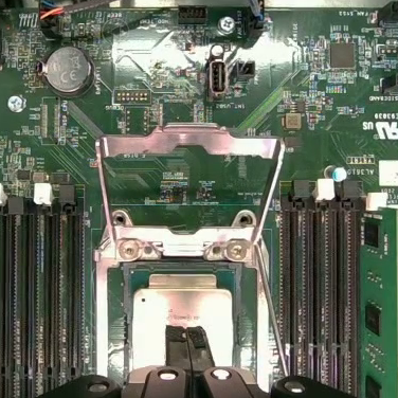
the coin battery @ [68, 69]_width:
22 mm.
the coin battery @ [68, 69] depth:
181 mm.
